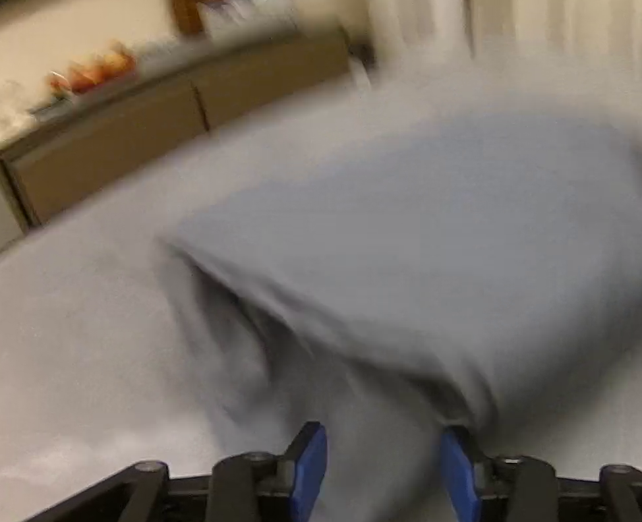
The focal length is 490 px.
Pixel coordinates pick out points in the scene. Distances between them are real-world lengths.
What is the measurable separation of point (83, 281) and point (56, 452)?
0.567ft

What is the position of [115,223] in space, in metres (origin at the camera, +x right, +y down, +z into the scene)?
(-0.204, -0.042, 0.460)

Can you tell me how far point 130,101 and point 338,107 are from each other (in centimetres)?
96.5

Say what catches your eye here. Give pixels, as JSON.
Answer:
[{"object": "garment", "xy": [444, 244]}]

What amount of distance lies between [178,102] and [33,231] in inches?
22.54

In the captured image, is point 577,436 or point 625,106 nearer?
point 577,436

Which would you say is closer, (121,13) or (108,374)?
(108,374)

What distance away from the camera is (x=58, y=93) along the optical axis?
1372 mm

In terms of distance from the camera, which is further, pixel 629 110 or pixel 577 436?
pixel 629 110

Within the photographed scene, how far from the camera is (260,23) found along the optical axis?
1.479 metres

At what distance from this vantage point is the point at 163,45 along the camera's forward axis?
1.562 m

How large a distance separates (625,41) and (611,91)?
134.5 cm

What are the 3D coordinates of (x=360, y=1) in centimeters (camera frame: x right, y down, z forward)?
(14.6, -121.3, 207.2)

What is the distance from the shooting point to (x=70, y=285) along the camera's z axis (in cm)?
38.1

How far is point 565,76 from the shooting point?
25.49 inches

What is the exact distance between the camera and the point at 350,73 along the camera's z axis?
1747 millimetres

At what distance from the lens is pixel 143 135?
1391 mm

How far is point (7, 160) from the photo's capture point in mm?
1176
